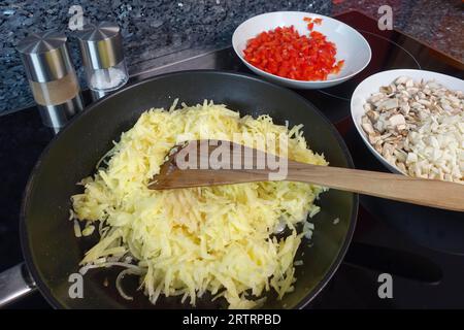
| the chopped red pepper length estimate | 11.9 cm |
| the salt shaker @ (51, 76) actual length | 9.5 cm |
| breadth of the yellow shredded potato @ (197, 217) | 21.8 cm |
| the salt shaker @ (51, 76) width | 4.7 cm |
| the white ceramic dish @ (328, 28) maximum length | 17.6 cm |
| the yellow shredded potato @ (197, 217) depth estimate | 50.5 cm |
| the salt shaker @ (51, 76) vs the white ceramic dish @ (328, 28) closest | the salt shaker |
